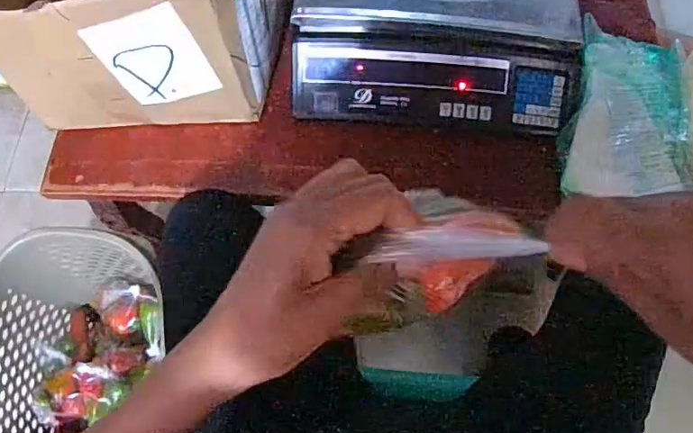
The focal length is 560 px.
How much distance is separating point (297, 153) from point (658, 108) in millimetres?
474

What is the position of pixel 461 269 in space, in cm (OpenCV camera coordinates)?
(6.5, 3.0, 30.8)

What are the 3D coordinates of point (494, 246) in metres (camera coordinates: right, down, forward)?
(0.070, 0.014, 0.257)

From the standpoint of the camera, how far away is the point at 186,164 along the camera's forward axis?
678 mm

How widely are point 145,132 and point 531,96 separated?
493 millimetres

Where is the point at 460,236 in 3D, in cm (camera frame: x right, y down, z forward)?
(5.4, 0.9, 26.0)

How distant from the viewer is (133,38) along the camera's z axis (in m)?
0.506

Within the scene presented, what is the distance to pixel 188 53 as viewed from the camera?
21.34 inches

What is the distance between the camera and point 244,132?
68.3 cm

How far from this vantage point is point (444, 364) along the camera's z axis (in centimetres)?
51.2

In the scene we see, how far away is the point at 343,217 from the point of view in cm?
26.2

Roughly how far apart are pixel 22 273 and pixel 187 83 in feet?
1.260

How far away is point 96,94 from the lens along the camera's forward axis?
2.098 ft

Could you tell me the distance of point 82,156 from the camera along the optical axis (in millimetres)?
698

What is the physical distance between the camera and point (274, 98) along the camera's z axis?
69.5cm
